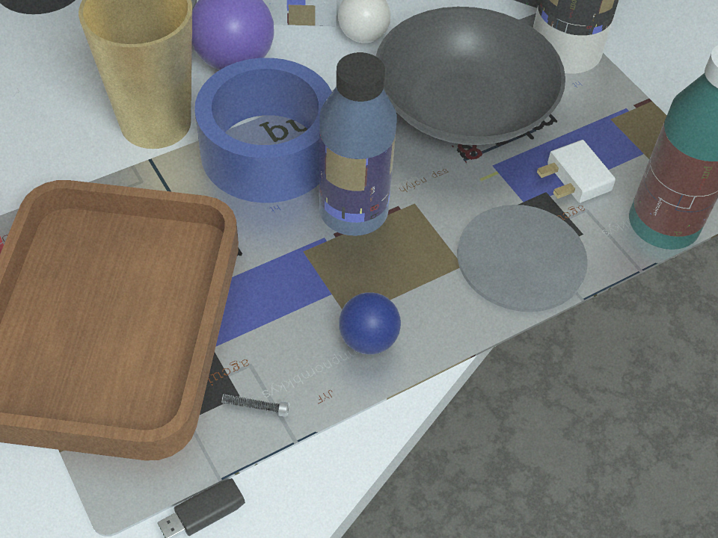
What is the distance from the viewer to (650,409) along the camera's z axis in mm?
1670

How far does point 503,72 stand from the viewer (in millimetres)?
819

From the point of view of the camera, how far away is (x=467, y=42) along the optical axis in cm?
82.6

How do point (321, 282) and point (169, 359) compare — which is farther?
point (321, 282)

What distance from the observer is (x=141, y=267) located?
2.293 ft

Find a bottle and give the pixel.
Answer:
(357, 147)

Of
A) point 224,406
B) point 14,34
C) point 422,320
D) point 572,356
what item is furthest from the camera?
point 572,356

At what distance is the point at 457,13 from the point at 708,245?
3.953 ft

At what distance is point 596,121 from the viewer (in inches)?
31.52

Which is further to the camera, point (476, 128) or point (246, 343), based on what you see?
point (476, 128)

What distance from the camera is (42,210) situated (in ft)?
2.346

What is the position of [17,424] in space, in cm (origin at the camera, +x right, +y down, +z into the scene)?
(-20.0, 9.1, 60.3)

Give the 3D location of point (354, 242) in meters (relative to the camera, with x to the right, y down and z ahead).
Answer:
(-0.003, -0.019, 0.722)

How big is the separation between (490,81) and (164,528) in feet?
1.421

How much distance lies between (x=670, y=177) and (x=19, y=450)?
0.449 m

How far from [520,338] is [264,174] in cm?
109.6

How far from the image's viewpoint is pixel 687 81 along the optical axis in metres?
0.835

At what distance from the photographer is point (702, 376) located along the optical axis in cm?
171.0
